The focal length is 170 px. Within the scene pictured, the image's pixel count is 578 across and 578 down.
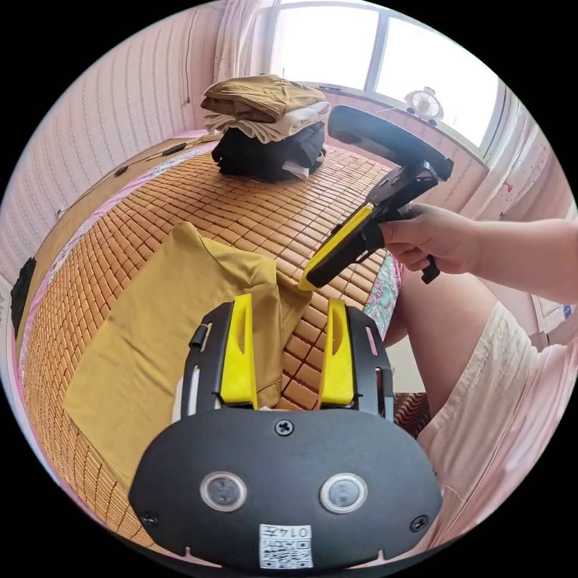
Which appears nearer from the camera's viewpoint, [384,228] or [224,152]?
[384,228]

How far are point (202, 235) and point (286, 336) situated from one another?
0.805 feet

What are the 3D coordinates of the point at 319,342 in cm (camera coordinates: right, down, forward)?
(3.6, 6.2, 21.5)

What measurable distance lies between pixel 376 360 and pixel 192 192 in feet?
1.754

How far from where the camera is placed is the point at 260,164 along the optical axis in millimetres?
364

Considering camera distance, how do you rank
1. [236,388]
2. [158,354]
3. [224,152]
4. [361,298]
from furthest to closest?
[224,152]
[361,298]
[158,354]
[236,388]

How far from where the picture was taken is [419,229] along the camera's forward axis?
0.111m

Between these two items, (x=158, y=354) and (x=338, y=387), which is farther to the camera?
(x=158, y=354)

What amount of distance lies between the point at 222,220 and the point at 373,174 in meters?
0.611

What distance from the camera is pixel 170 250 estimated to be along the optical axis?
25.6 cm

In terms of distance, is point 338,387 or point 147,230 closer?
point 338,387

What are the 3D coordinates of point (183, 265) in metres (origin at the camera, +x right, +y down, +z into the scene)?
(-0.180, -0.047, 0.246)

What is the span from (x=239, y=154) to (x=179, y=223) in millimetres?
264

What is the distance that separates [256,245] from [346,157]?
2.299ft

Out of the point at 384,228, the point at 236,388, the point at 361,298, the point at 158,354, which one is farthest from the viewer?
the point at 361,298

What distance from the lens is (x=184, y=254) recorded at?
253mm

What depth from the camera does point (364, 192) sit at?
0.429 metres

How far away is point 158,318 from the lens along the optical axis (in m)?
0.206

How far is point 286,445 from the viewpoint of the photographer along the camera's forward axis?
1.57 inches

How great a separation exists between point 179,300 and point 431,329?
1.371 ft

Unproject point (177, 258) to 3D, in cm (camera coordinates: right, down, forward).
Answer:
(-19.7, -6.2, 25.0)

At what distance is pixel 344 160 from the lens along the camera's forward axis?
22.56 inches

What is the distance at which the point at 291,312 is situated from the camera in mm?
227
